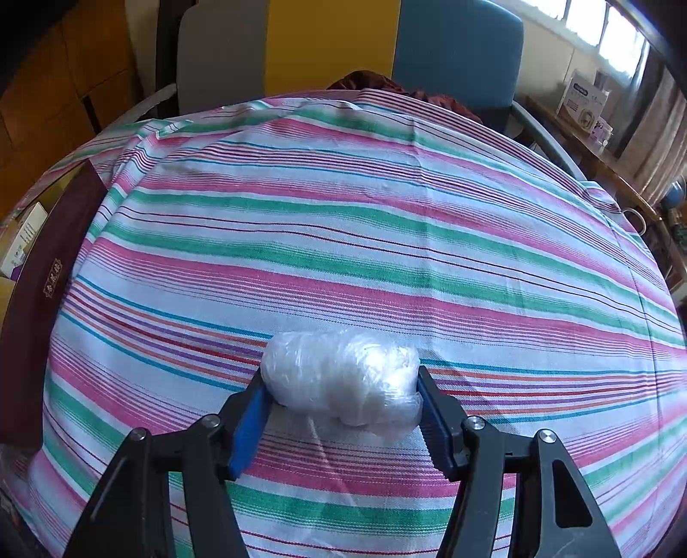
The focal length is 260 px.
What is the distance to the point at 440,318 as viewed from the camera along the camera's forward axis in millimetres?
143

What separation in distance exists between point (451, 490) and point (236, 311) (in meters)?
0.147

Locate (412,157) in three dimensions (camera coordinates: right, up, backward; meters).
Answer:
(0.068, 0.136, -0.221)

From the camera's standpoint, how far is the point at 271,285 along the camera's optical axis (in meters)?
0.146

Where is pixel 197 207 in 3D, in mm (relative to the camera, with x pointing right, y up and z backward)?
(-112, 72, -174)

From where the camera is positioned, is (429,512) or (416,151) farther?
(416,151)

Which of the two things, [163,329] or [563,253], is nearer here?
[163,329]

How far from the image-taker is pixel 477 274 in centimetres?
16.1

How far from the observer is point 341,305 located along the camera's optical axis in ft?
0.471

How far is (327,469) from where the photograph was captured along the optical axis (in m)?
0.101

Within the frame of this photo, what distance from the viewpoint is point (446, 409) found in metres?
0.083

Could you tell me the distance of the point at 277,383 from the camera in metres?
0.097

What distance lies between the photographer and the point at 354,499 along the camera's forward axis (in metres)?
0.094

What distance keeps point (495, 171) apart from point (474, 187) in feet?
0.193

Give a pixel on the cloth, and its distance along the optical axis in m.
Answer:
[344, 215], 0.175 m

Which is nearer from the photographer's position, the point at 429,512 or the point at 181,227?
the point at 429,512

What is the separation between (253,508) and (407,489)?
0.072 metres

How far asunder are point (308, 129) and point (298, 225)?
13.3 centimetres
